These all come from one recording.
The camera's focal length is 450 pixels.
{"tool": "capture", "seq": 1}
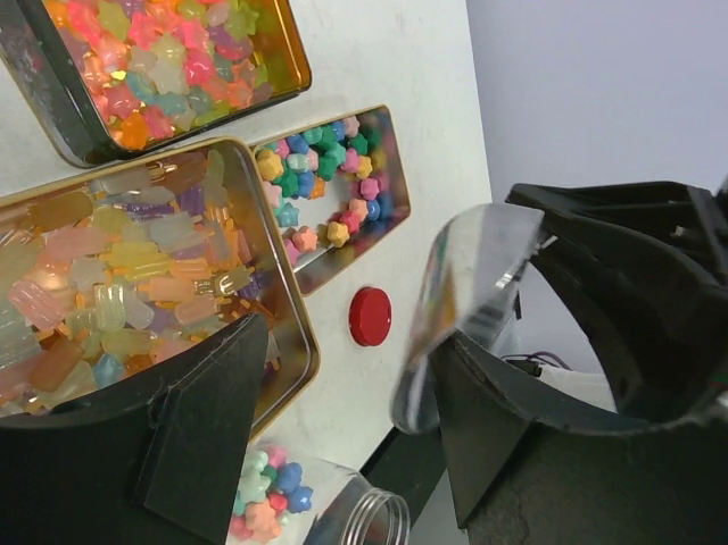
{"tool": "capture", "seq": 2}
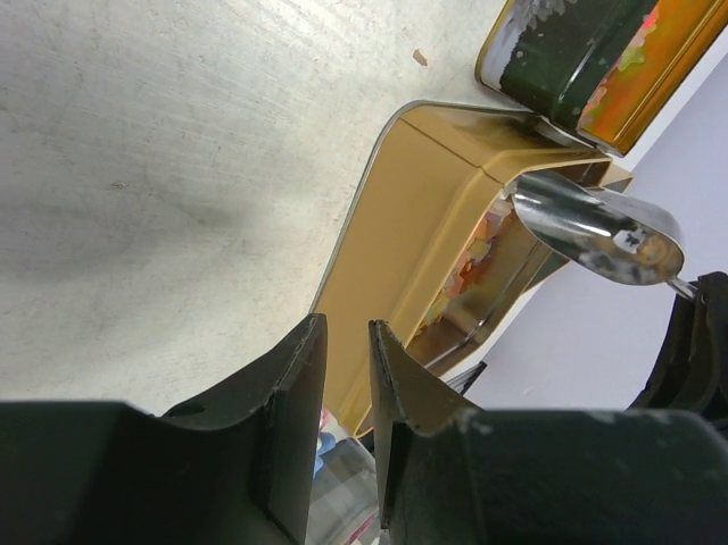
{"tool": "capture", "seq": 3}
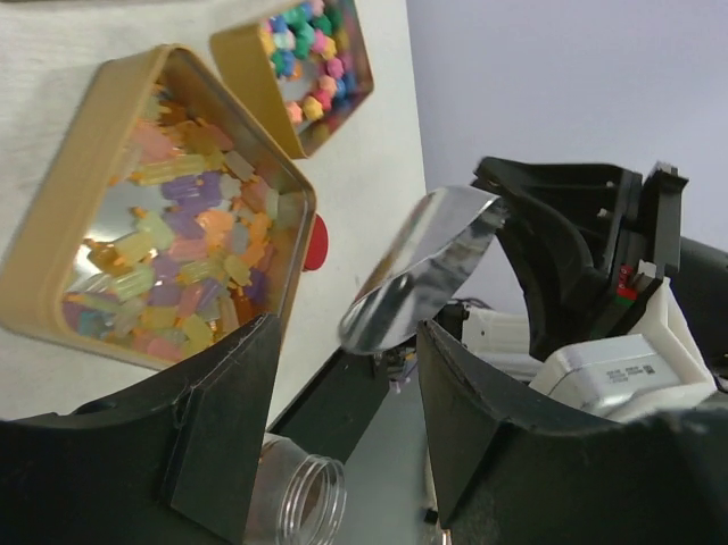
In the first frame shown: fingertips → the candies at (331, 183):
30.4 centimetres
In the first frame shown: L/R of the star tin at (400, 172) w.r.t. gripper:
Right
